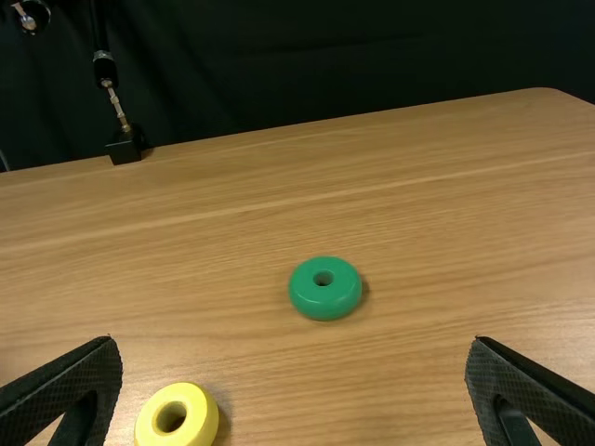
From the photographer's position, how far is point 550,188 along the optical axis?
37.2 centimetres

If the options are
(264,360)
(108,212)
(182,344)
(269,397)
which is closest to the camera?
(269,397)

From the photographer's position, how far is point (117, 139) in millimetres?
568

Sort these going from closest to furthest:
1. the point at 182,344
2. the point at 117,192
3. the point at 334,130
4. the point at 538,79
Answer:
the point at 182,344 < the point at 117,192 < the point at 334,130 < the point at 538,79

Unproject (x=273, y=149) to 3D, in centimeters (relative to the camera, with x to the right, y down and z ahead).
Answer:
(-2.6, -11.2, 53.6)

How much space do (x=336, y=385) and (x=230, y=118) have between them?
588mm

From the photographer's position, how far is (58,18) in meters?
0.592

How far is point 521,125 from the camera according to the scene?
495mm

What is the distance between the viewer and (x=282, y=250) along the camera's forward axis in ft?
1.150

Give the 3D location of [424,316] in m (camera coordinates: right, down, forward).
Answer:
(0.099, 0.068, 0.268)

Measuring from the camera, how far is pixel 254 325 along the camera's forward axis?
0.283 metres

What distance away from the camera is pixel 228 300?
307 millimetres

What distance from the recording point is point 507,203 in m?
0.362

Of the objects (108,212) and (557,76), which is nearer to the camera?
(108,212)

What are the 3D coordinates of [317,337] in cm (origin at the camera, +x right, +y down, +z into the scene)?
(1.9, 8.3, 26.6)

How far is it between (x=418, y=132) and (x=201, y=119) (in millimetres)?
417

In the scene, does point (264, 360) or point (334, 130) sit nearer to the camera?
point (264, 360)

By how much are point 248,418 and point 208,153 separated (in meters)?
0.414

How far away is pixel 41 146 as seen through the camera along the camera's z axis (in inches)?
28.52

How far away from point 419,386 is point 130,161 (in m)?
0.523

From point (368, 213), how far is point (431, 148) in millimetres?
168

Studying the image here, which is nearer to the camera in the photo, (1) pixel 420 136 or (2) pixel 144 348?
(2) pixel 144 348
